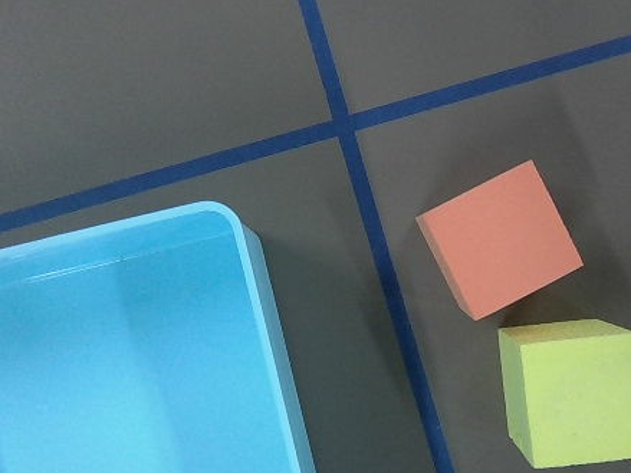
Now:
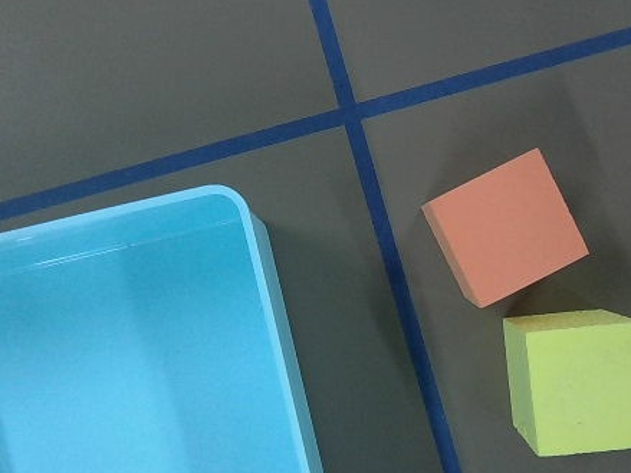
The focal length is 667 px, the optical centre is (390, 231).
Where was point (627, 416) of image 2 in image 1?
[622, 427]
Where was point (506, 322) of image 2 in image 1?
[501, 333]
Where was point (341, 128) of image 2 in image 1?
[334, 140]
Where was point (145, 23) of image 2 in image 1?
[137, 35]
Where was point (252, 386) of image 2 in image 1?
[246, 398]
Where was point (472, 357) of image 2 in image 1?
[467, 368]
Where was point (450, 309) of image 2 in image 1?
[445, 320]
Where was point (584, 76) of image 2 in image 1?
[577, 86]
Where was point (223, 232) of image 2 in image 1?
[217, 244]
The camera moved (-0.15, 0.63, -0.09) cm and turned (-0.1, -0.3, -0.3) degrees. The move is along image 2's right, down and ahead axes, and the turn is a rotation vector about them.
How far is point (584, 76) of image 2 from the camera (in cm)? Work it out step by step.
In image 1: (577, 86)
Lens distortion: small
Without the rotation = (577, 86) rotated by (0.1, 0.3, 0.3) degrees = (582, 86)
Disparity in y = 86 - 76 = 10 px
Pixels from centre = 86 - 231 = -145 px
Depth = (focal length * move down - pixels from centre * move ahead) / disparity = (667 * 0.63 - (-145) * (-0.09)) / 10 = (420.21 - 13.05) / 10 = 407.16 / 10 = 40.7 cm
